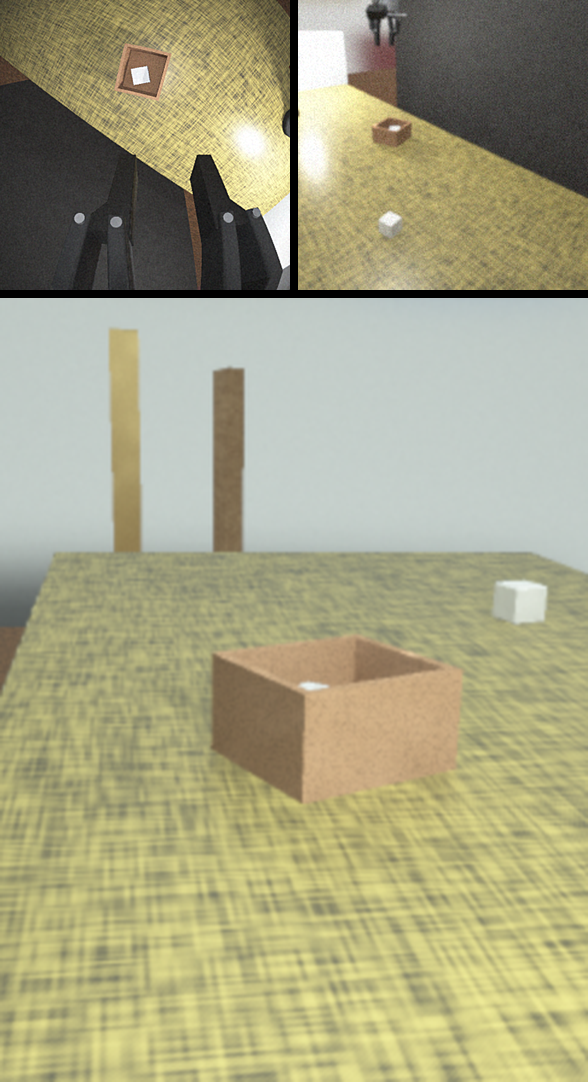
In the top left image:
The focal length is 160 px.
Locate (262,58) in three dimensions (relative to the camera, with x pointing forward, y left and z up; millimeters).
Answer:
(272, -280, 208)

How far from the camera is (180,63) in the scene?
30.6 cm

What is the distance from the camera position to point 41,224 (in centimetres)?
39.3

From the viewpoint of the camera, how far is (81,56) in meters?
0.312

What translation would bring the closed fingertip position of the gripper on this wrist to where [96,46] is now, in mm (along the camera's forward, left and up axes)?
(206, 122, 232)

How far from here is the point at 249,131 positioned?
355 millimetres

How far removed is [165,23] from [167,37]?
0.108 feet

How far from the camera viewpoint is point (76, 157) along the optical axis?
732mm

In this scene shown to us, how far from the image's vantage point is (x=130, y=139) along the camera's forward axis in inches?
15.45

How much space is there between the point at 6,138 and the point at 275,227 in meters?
1.138

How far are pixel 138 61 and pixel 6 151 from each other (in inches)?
23.18

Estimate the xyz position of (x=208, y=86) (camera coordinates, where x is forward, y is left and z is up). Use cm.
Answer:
(32.1, -14.1, 13.0)

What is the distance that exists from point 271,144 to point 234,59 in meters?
0.265

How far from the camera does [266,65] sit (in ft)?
0.909

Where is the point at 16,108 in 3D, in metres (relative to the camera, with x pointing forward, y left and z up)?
(0.650, 0.683, 0.194)

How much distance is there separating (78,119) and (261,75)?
994mm

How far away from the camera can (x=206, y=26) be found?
0.861 ft

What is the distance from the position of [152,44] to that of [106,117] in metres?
0.198

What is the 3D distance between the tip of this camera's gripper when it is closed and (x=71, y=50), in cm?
36.7

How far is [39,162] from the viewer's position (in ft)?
1.837
